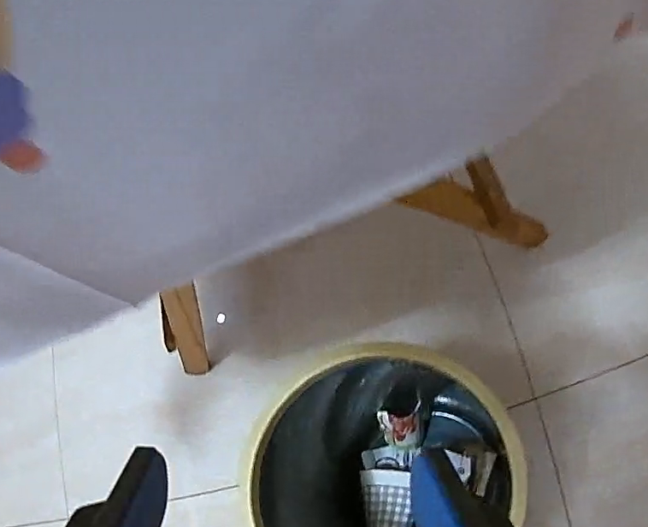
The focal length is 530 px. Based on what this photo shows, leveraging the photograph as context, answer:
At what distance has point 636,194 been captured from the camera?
62.4 cm

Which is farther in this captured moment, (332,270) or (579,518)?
(332,270)

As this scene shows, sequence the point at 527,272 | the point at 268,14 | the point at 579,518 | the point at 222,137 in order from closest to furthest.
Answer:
1. the point at 268,14
2. the point at 222,137
3. the point at 579,518
4. the point at 527,272

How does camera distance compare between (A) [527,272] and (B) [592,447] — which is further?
(A) [527,272]

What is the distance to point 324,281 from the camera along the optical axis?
743 mm

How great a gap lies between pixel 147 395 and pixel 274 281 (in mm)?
278

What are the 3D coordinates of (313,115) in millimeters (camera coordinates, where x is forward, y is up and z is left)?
(137, 40, 2)

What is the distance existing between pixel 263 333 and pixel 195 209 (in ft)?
1.970

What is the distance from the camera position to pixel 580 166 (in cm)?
66.5

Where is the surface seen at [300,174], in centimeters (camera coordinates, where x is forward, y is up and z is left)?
(16.0, 2.8, 0.7)

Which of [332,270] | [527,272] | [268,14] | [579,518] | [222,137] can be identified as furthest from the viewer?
[332,270]

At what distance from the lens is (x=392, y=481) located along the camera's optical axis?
1.890 ft

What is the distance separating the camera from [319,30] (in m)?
0.111

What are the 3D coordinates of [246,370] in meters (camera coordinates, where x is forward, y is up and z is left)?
(0.736, -0.154, 0.111)

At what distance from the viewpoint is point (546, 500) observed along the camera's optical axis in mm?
538

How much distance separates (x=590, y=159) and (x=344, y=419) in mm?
492

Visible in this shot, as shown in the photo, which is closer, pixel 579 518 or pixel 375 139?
pixel 375 139

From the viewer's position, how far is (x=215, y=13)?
10.0 cm

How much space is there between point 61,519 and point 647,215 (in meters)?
1.055

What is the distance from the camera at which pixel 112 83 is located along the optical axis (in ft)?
0.357

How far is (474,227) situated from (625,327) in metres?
0.244

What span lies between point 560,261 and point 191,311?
0.462 metres

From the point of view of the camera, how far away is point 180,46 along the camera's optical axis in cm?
10.6
